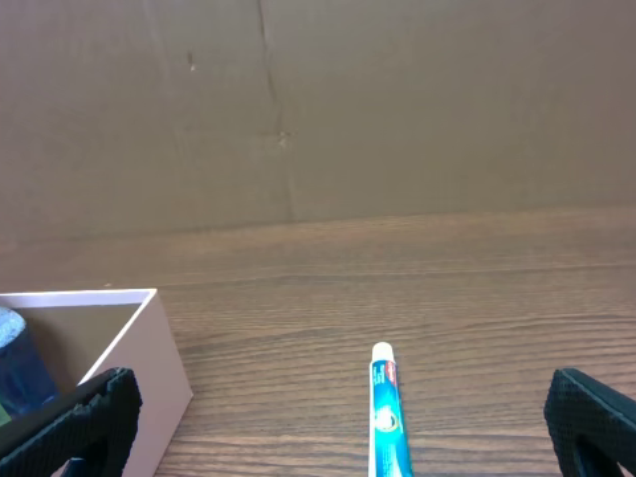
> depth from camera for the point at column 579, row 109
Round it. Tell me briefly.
It's 54 cm away.
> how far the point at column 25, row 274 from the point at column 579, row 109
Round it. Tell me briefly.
The distance is about 77 cm.
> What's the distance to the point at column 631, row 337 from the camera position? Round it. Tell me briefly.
Estimated at 35 cm.
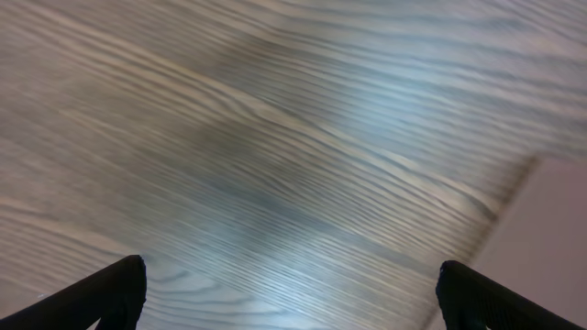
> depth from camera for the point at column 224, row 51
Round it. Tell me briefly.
It's 22 cm away.
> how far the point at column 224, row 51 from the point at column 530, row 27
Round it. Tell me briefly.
The distance is about 22 cm.
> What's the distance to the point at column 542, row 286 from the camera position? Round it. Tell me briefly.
Estimated at 25 cm.
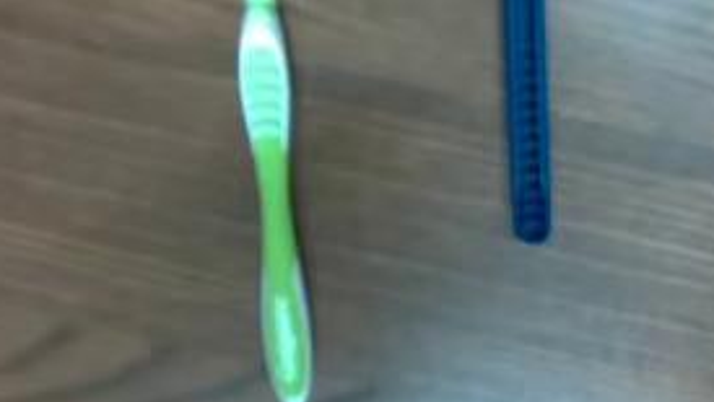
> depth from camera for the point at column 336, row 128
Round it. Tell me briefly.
It's 24 cm away.
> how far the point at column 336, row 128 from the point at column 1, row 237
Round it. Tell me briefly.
The distance is about 11 cm.
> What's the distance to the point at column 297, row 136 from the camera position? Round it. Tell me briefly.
Estimated at 25 cm.
